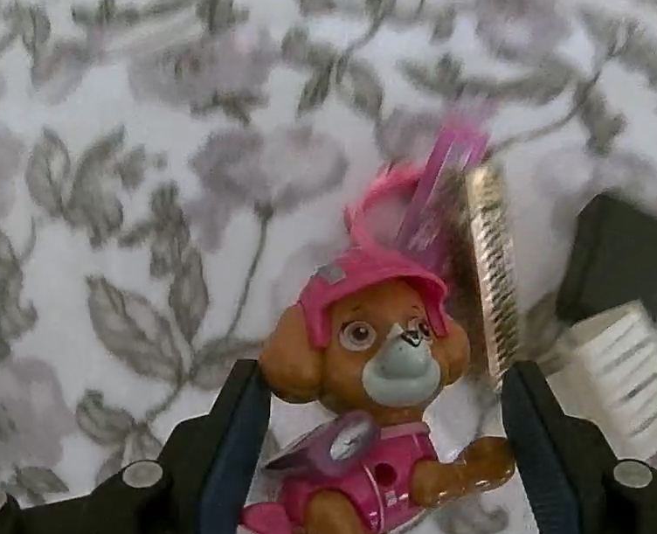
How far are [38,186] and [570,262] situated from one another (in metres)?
0.24

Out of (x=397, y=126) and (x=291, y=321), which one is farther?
(x=397, y=126)

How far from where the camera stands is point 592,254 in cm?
18.5

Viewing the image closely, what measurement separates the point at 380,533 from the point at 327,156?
168 mm

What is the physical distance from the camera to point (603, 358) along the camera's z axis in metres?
0.15

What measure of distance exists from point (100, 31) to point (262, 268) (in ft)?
0.57

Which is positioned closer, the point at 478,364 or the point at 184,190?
the point at 478,364

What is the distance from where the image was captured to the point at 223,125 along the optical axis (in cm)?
23.7

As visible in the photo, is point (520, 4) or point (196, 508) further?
point (520, 4)

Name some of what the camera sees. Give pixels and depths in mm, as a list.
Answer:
- toy pup [374, 421]: 99 mm
- flowered bed [33, 202]: 227 mm

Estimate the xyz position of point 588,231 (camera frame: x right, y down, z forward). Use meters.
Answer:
(0.102, -0.013, 0.193)

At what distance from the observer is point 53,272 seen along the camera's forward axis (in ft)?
0.71

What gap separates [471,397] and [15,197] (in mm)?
225

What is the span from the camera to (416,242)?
0.19 meters

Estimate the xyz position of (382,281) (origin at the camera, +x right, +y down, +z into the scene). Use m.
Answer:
(0.011, 0.003, 0.109)

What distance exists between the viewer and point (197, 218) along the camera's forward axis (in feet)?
0.73

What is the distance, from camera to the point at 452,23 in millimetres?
246

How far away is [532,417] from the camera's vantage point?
0.298ft
